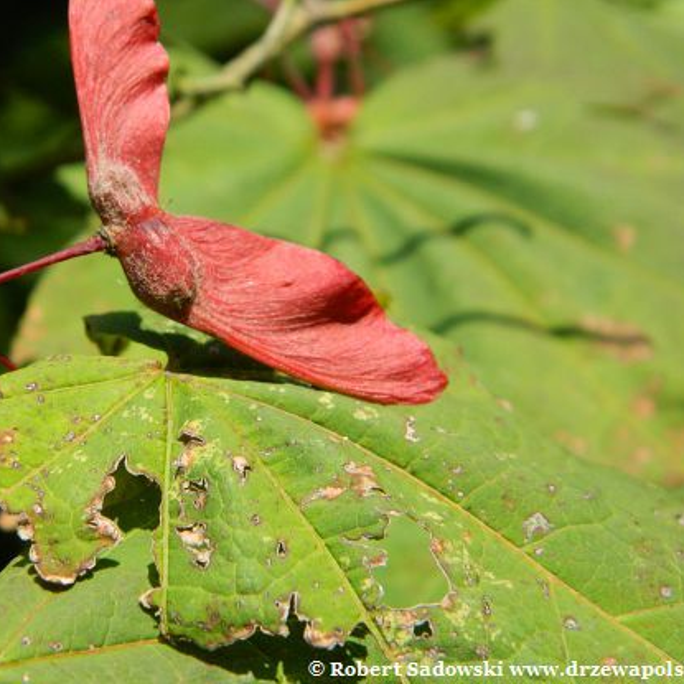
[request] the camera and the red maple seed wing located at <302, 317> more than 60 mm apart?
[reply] Yes.
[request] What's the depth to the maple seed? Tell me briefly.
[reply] Its depth is about 138 mm.
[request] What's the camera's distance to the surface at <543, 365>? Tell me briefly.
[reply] 186 mm.
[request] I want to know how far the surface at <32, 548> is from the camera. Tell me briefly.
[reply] 132 mm or so.
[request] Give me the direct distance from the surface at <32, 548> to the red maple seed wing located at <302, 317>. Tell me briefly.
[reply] Approximately 25 mm.
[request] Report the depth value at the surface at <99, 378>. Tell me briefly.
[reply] About 137 mm.
